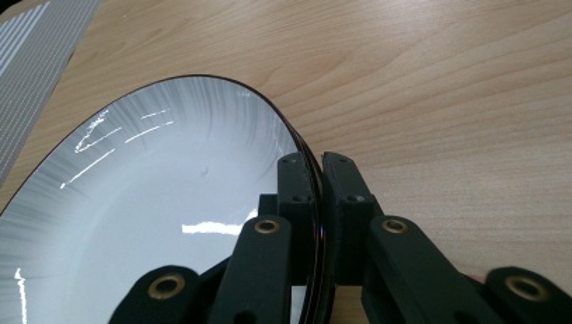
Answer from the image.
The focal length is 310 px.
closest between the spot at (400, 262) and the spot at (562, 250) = the spot at (400, 262)
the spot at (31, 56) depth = 408mm
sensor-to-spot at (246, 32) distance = 239mm
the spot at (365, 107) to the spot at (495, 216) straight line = 81mm
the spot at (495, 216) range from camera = 121mm
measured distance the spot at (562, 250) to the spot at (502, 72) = 85mm
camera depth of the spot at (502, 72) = 147mm
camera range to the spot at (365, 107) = 167mm
